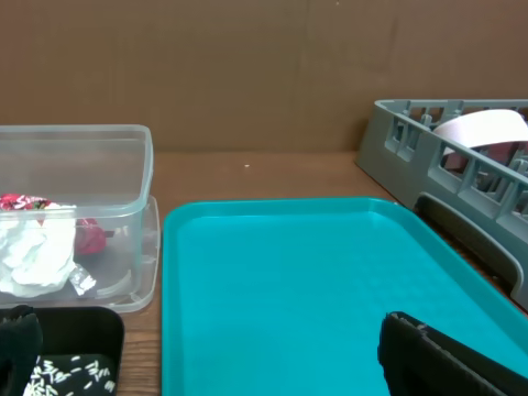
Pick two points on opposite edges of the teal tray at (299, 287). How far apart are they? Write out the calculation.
Physical span: about 30.4 cm
Opposite edges: (162, 296), (502, 296)
Span in the image = 502 - 162 = 340 px
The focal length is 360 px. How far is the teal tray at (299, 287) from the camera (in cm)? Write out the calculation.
Depth = focal length * physical span / span in the image = 360 * 30.4 / 340 = 32.2 cm
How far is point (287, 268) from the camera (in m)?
0.365
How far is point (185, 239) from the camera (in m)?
0.400
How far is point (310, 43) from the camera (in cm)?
54.7
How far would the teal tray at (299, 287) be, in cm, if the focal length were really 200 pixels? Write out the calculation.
Depth = focal length * physical span / span in the image = 200 * 30.4 / 340 = 17.9 cm
